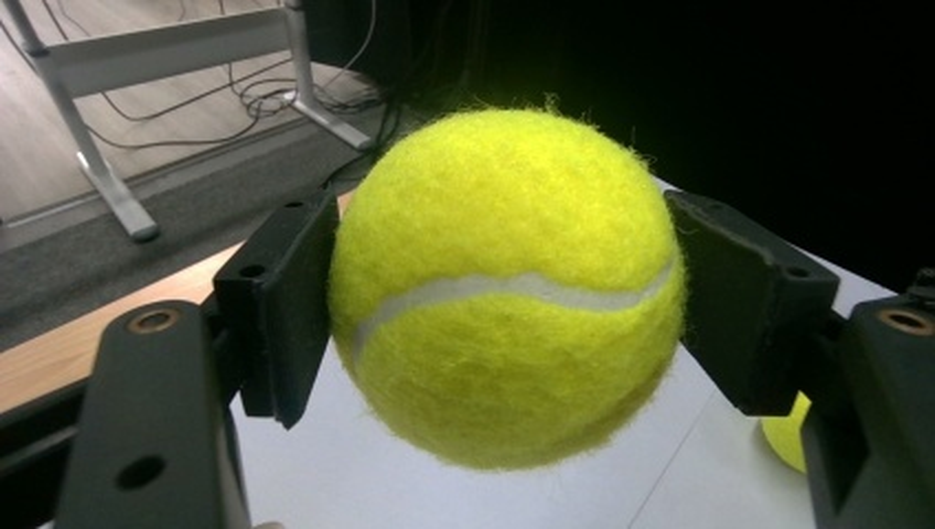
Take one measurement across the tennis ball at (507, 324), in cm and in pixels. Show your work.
Physical size ≈ 6.5 cm
Opposite edges: (507, 111), (507, 468)
Size in pixels = 468 - 111 = 357 px
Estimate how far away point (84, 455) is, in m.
0.051
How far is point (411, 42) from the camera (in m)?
1.752
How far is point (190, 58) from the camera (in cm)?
155.3
